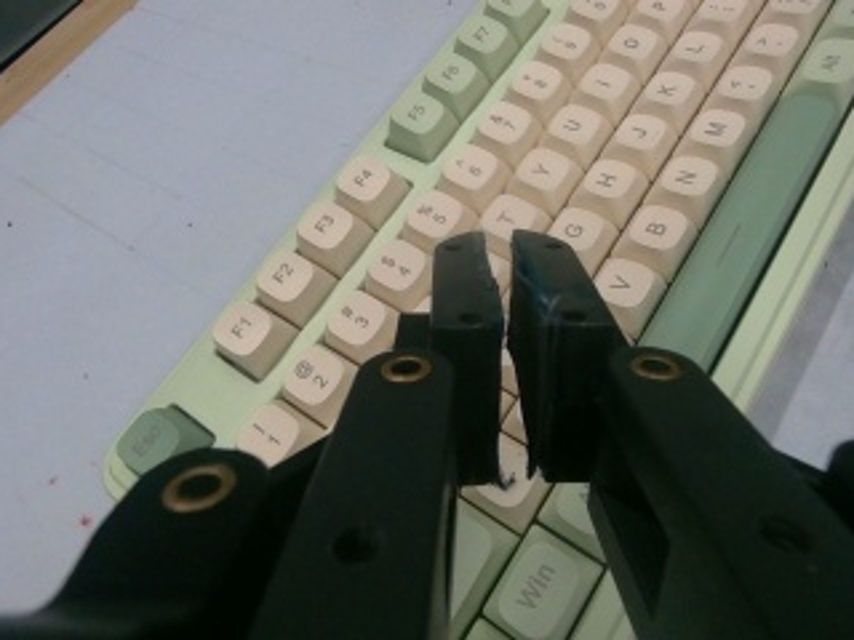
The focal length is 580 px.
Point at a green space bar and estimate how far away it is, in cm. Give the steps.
Location: (689, 329)
Edges: (716, 210), (774, 241)
Size in the image = √((774 - 716)² + (241 - 210)²) = 66 px
Actual size ≈ 1.7 cm
Depth = focal length × actual size / size in the image = 580 × 1.7 / 66 = 14.9 cm
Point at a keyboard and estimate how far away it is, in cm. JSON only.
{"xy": [652, 129], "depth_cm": 16.8}
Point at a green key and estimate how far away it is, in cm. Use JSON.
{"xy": [166, 433], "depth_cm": 15.1}
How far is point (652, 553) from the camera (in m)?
0.072
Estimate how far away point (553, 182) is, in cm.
16.7
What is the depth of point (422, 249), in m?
0.167
